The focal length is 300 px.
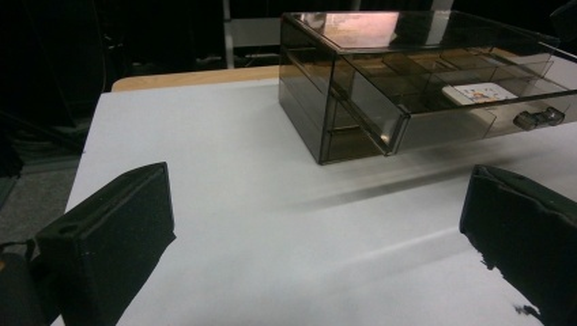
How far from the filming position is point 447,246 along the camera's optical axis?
0.693ft

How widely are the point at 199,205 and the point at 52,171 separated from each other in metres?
1.294

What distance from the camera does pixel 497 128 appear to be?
0.659ft

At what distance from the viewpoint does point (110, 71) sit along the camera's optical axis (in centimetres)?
126.0

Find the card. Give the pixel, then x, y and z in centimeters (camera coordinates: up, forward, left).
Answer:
(481, 94), at (5.4, 23.1, -15.2)

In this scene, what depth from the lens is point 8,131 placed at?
1.138 metres

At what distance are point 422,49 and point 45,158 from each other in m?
1.511

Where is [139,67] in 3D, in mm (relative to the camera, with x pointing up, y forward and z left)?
(575, 1755, 890)

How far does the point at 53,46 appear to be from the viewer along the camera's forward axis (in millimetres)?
1069

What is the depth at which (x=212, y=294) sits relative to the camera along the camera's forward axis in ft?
0.582

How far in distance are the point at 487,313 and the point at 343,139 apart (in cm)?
16.0

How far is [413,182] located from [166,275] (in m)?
0.211

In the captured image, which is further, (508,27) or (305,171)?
(508,27)

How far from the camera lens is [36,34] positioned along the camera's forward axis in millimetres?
999

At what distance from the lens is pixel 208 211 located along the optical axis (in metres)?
0.228

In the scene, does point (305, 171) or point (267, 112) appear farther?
point (267, 112)

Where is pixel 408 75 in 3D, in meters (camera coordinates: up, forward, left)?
(0.073, 0.245, -0.100)

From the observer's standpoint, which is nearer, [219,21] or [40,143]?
[40,143]
